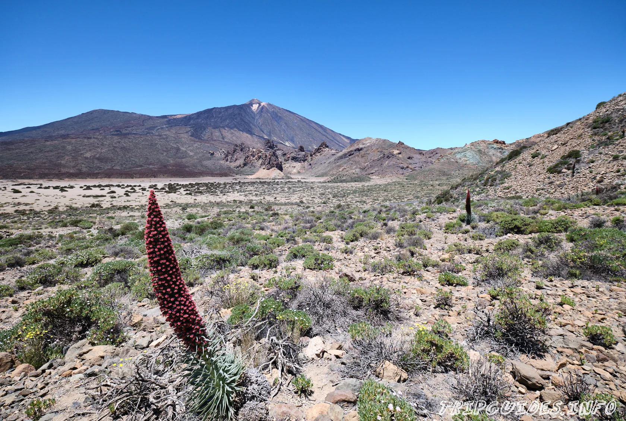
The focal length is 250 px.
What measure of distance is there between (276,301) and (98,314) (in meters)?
3.03

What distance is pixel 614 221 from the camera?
7.33m

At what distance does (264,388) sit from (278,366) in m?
0.36

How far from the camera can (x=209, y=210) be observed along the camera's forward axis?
2464 cm

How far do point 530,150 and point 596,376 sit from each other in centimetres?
2566

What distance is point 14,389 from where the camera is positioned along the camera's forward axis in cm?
308

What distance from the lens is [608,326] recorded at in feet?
11.7

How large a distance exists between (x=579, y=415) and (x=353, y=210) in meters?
16.8

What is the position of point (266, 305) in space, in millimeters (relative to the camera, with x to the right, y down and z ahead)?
(-786, 1595, 4238)

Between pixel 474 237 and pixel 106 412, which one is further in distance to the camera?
pixel 474 237

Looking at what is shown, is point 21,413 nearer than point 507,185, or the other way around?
point 21,413

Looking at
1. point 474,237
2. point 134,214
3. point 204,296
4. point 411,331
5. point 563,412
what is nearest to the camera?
point 563,412

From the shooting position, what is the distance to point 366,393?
2.66m

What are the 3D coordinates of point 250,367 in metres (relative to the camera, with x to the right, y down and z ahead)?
(-0.76, 1.94, 3.10)

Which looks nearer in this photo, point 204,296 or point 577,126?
point 204,296

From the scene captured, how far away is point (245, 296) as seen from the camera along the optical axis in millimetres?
5059

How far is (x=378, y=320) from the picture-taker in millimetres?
4348

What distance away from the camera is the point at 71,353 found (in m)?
3.77

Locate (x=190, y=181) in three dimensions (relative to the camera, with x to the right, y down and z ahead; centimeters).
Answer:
(-3559, -842, 7350)

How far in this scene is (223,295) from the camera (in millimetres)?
5172

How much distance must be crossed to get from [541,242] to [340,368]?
7027 millimetres

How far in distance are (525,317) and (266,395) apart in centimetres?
365

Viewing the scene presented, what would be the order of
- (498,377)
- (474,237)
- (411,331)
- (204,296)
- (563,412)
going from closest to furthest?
(563,412) < (498,377) < (411,331) < (204,296) < (474,237)
